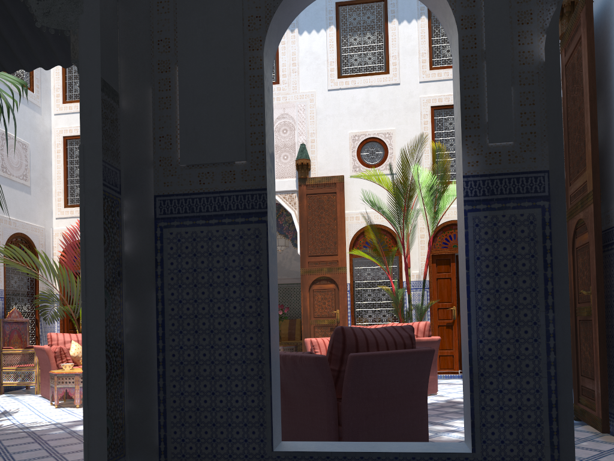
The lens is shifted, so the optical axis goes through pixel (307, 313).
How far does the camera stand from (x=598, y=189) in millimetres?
2911

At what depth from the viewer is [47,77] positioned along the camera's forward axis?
278 inches

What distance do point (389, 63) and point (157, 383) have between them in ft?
19.2

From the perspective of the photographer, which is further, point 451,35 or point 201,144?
point 201,144

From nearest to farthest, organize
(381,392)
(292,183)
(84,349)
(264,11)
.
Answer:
1. (84,349)
2. (264,11)
3. (381,392)
4. (292,183)

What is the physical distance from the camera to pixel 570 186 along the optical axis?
336cm

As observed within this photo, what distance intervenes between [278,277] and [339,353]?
653 centimetres

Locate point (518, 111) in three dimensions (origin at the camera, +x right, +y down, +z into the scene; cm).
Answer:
(74, -70, 182)

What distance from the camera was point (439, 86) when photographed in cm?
642

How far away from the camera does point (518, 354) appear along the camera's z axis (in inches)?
71.2

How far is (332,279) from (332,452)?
471cm

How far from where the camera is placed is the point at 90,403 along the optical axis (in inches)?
67.8

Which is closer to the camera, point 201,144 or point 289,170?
point 201,144

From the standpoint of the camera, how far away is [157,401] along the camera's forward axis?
1.99 meters

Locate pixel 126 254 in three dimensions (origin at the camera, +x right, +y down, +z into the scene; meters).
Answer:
(-0.70, -0.23, 2.03)

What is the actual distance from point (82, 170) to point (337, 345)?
53.7 inches

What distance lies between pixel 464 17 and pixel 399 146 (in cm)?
476

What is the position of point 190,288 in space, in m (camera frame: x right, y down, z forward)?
(-0.44, -0.09, 1.98)

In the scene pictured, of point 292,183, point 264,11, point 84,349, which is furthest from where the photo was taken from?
point 292,183

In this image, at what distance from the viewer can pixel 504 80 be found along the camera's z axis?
5.99 feet

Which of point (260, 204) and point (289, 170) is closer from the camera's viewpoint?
point (260, 204)

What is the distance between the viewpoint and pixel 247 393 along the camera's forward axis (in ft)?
6.36

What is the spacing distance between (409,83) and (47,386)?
17.7 feet
